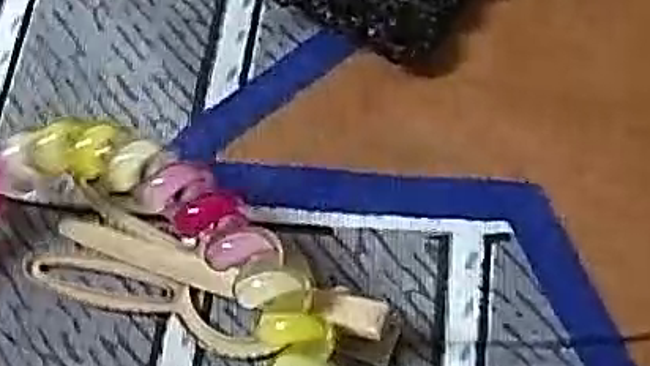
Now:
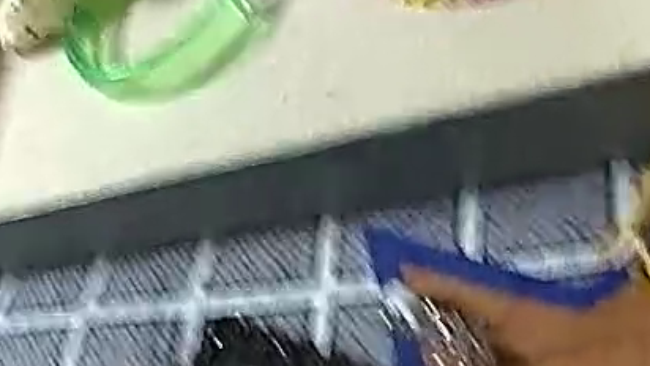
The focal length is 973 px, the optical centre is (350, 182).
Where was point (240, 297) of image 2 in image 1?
out of view
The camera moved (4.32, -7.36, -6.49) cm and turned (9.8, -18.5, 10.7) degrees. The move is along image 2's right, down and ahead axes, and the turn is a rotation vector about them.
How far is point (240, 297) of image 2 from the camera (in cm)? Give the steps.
Match in image 1: out of view, so can't triangulate
Estimated depth ≈ 26.2 cm
